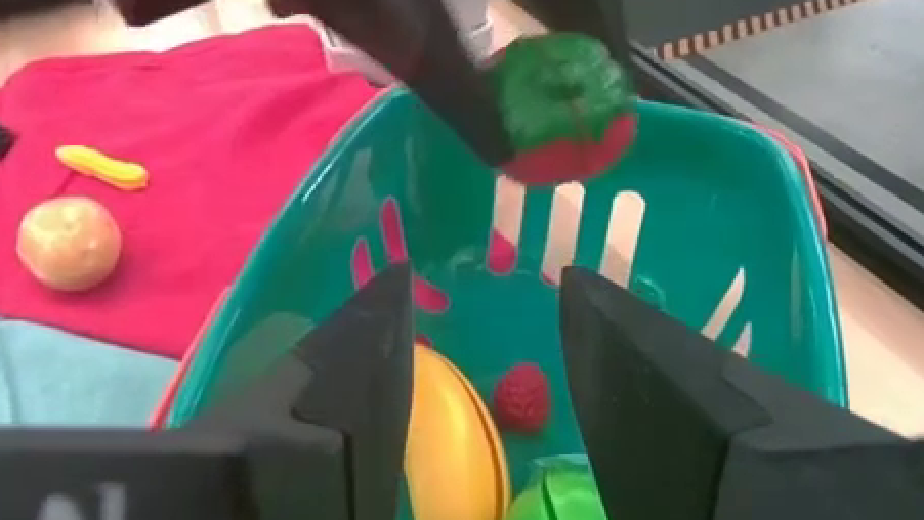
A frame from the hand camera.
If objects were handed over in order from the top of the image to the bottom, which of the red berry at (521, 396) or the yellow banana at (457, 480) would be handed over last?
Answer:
The yellow banana.
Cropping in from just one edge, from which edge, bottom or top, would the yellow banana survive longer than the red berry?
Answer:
Top.
